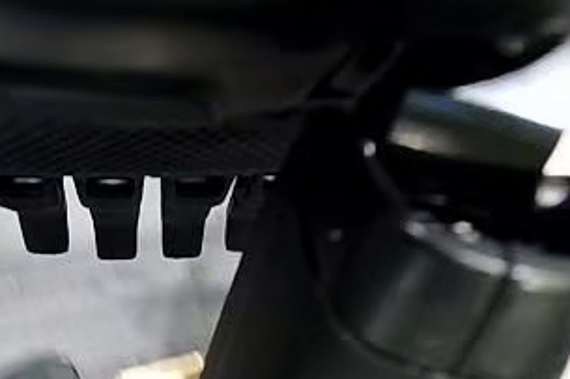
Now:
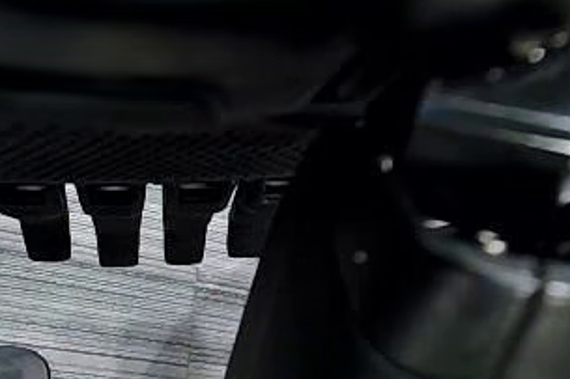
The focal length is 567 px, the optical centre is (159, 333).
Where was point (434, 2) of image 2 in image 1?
on the gripper
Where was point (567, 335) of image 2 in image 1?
on the gripper
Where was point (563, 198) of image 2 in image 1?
on the gripper
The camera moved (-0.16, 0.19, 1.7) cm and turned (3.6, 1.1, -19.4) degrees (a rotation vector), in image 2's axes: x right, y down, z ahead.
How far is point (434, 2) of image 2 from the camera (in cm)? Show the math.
Same point in image 1: it moves with the camera, so can't triangulate
Depth ≈ 4.4 cm
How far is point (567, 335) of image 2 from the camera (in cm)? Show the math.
Same point in image 1: it moves with the camera, so can't triangulate
Depth ≈ 4.6 cm
